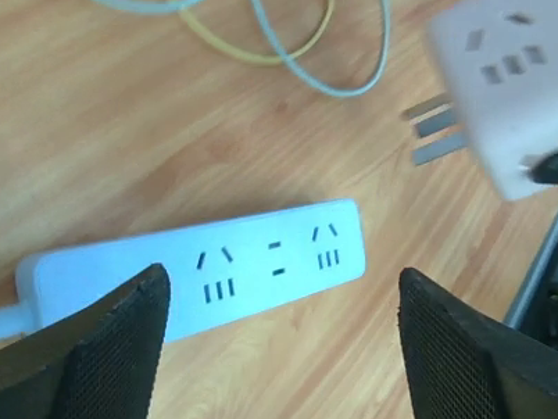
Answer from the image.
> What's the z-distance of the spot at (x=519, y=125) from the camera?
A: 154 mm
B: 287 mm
A
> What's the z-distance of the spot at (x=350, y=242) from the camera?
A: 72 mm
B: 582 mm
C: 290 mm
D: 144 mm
C
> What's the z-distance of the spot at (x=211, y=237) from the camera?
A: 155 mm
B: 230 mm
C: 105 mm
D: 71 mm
B
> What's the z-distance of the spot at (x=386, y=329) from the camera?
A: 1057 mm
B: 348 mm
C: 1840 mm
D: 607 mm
B
